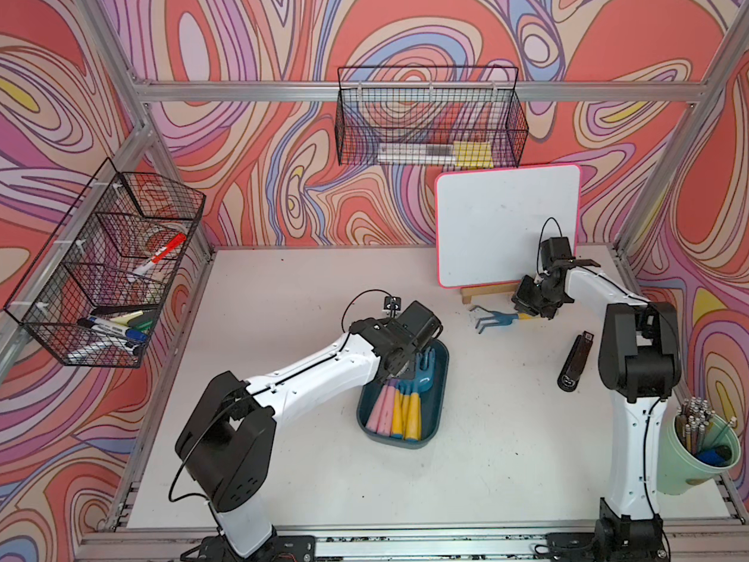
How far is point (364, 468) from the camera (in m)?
0.850
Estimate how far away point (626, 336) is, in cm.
62.0
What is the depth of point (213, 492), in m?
0.456
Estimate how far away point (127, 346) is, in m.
0.677
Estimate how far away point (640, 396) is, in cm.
62.6
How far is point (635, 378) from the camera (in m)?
0.613
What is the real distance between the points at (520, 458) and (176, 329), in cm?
87.3
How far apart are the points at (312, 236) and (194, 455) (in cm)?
83.0
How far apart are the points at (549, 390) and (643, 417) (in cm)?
32.7
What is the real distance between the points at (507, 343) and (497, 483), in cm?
32.8
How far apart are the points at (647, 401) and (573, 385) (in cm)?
34.2
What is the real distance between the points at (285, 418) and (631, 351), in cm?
48.0
